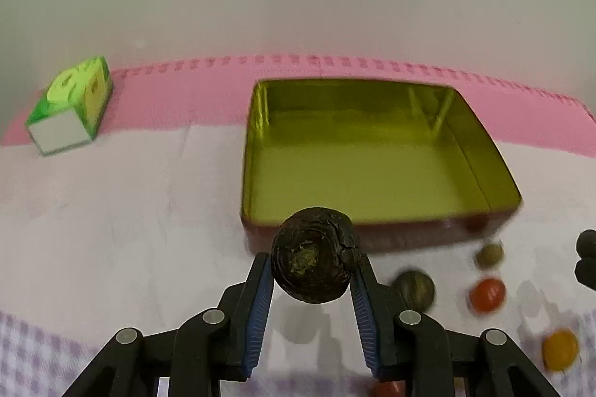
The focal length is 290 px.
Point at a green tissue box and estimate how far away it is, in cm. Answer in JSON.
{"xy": [66, 116], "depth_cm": 25.6}
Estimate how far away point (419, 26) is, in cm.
37.3
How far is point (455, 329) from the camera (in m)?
0.191
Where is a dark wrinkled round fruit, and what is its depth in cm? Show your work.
Position in the image: (315, 248)
Edges: (305, 302), (324, 208)
Apparent size = √((324 - 305)² + (302 - 208)²) = 96 px
True size ≈ 3.8 cm
Depth = focal length × true size / apparent size = 290 × 3.8 / 96 = 11.5 cm
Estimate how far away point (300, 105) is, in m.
0.321
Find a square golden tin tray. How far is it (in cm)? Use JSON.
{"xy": [402, 157], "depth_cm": 30.0}
